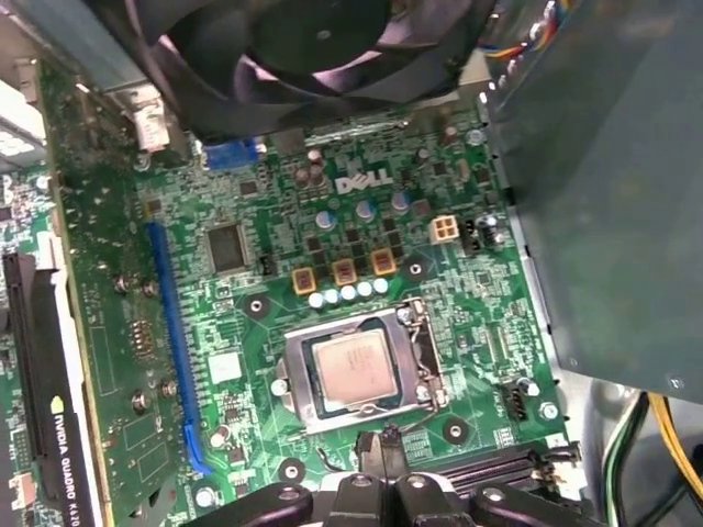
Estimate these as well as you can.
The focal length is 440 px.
The range from the camera to the spot at <231, 138> is 15.1 centimetres.
The green motherboard located at <285, 236> lies at roughly 20.3 centimetres from the camera.
Looking at the spot at <136, 379> and the spot at <241, 37>, what sits nearer the lens is the spot at <241, 37>.
The estimated depth of the spot at <415, 85> from the camera is 15.0 centimetres.
The spot at <568, 56> is at a depth of 14.9 centimetres.
The z-distance from the camera to the spot at <606, 335> is 16.5 centimetres.
The distance separating the spot at <415, 85> and the spot at <568, 56> is roughly 5.4 centimetres.
The distance of the green motherboard located at <285, 236> from the spot at <136, 379> is about 8.7 centimetres.
